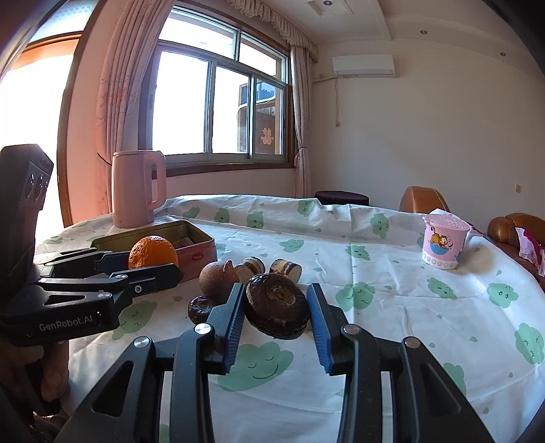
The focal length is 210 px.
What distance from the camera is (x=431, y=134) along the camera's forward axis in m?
1.65

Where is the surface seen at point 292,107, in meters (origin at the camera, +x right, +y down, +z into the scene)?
(0.216, -1.542, 2.195)

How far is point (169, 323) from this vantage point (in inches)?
7.31

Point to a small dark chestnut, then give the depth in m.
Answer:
[199,307], 0.188 m

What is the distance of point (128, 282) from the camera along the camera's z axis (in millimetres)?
102

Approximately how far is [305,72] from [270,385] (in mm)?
2848

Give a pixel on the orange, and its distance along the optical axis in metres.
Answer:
(152,249), 0.140 metres

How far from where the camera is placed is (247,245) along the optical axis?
0.39 m

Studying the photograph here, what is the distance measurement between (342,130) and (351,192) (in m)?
0.80

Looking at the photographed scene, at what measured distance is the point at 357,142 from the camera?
87.45 inches

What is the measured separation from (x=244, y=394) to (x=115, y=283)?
0.385 feet

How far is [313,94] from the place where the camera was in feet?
7.62

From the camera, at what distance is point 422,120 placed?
5.467ft

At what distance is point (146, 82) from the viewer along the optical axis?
87.6 cm

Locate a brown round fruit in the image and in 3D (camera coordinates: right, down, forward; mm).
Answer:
(215, 280), at (-62, 48, 212)

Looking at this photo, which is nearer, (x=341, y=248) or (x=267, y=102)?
(x=341, y=248)

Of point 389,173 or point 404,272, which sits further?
point 389,173

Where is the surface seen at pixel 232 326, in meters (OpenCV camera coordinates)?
(-0.018, 0.039, 0.083)

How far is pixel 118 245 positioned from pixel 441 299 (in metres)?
0.54

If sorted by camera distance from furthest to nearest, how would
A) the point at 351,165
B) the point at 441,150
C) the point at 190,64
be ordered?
the point at 351,165
the point at 441,150
the point at 190,64
